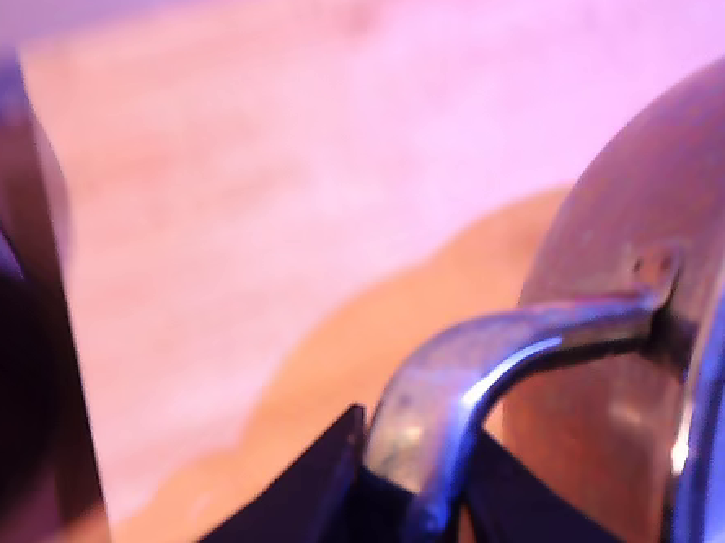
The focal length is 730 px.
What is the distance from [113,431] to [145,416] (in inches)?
0.48

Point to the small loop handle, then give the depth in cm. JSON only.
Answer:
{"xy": [497, 362], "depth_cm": 9.4}

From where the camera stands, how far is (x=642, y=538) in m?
0.10

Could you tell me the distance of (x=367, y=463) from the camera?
0.10 m

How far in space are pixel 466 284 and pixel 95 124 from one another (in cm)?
17.0

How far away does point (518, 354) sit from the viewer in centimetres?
9.4

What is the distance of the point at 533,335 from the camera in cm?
9.6

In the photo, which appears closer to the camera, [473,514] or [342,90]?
[473,514]

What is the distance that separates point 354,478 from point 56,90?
0.28 meters

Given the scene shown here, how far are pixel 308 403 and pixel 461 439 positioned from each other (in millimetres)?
179

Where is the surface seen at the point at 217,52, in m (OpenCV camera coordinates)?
(-0.063, -0.096, 0.326)

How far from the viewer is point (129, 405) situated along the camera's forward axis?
269 millimetres

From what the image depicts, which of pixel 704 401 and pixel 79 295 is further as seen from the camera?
pixel 79 295

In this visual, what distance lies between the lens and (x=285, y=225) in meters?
0.29

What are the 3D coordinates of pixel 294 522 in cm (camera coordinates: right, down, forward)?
(-0.8, 3.0, 8.9)

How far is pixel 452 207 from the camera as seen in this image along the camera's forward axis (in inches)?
11.63

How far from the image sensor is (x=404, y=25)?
327 millimetres
